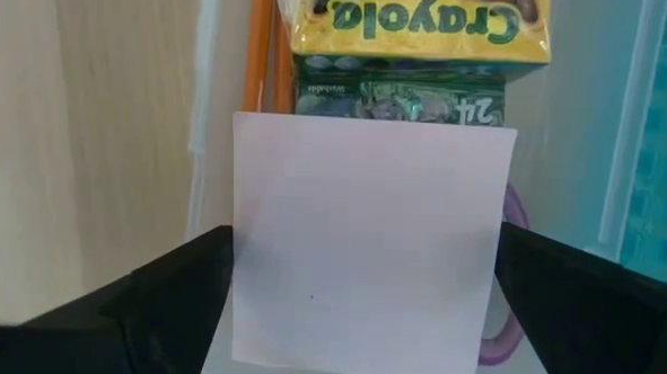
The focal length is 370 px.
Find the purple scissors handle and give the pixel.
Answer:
(512, 322)

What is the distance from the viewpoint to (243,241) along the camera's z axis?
0.356 ft

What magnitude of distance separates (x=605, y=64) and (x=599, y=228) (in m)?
0.063

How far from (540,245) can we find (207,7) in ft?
0.437

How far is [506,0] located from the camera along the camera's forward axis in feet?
0.320

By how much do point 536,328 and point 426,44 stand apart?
0.250 ft

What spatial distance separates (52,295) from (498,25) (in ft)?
0.588

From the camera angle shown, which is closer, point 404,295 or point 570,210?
point 404,295

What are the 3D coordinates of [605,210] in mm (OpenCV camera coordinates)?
(107, 9, 143)

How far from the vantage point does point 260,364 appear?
0.115 metres

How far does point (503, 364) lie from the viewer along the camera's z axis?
0.134 metres

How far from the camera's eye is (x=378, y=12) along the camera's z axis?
0.096 metres

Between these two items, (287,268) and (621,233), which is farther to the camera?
(621,233)

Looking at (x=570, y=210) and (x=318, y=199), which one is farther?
(x=570, y=210)

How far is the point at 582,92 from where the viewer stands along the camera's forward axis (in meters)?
0.137

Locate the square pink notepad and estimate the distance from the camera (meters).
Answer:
(371, 243), 0.107 meters

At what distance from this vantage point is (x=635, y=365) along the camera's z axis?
0.207ft

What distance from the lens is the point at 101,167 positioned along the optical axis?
135mm

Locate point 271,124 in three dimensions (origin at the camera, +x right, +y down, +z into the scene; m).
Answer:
(-0.018, -0.018, 0.103)
